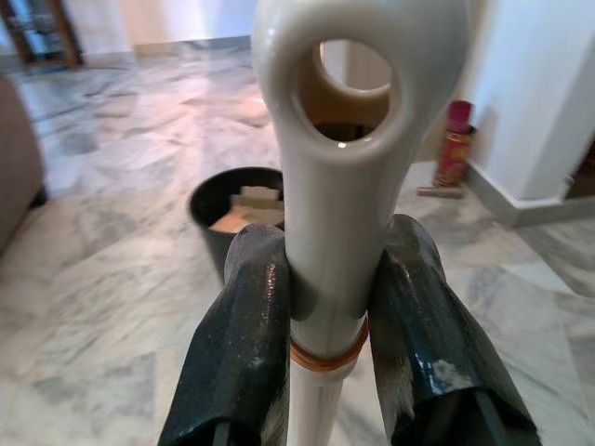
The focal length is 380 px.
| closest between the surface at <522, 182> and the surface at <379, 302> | The surface at <379, 302>. |
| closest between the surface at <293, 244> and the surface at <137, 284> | The surface at <293, 244>. |
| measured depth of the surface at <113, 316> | 1.00 meters. |
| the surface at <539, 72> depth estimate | 0.98 meters. |
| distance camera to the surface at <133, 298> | 1.05 meters. |
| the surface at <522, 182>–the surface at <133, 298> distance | 1.16 meters. |
